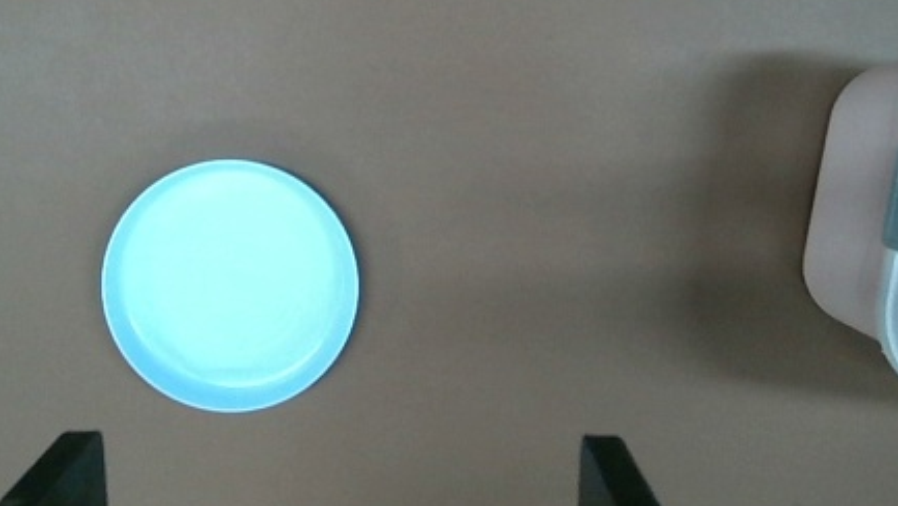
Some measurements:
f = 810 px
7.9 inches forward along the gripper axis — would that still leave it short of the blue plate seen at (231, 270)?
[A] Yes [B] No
A
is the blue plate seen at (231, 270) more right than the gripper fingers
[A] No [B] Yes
A
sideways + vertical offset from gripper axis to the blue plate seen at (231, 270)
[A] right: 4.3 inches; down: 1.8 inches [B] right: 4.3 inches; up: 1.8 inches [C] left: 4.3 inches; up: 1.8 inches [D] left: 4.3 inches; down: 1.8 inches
D
